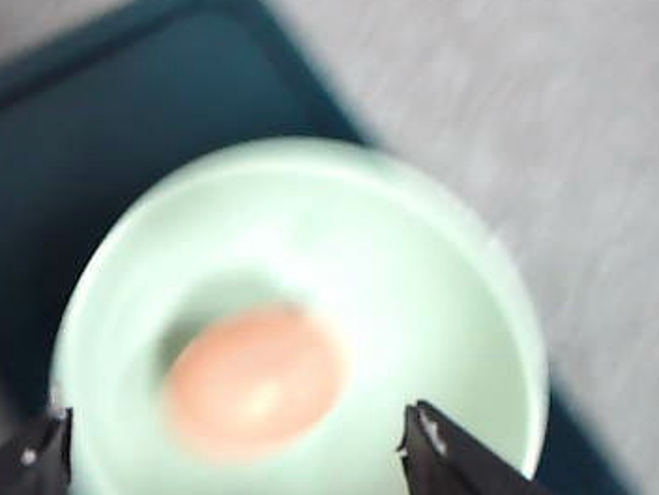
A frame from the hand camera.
### How far off is the egg at (257, 377) from whoever took this picture?
about 28.8 cm

### I'm wondering whether the egg at (257, 377) is less wide than 3 cm. Return a boolean.
false

